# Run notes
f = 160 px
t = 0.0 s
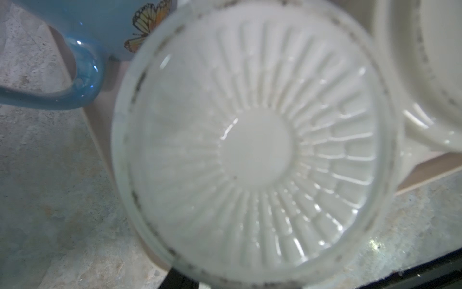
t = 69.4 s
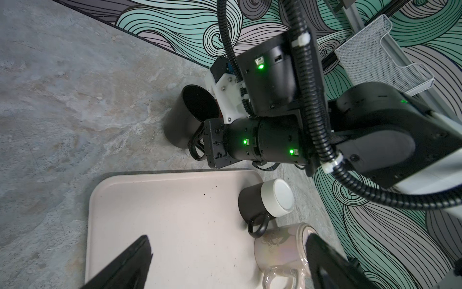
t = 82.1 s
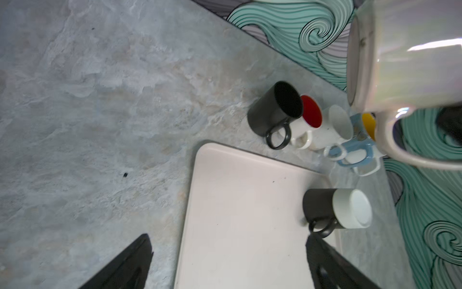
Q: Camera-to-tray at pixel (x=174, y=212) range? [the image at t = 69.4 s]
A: 0.295 m
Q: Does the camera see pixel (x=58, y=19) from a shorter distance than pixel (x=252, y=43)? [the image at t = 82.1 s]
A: yes
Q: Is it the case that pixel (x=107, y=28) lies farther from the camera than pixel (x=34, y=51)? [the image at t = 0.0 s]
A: no
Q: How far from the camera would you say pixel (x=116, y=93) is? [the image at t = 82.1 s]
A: 0.284 m
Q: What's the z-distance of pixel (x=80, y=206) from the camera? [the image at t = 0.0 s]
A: 0.139 m
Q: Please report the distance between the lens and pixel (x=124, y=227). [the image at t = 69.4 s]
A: 0.241 m
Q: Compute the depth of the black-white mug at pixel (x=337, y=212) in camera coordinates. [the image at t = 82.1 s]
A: 0.318 m
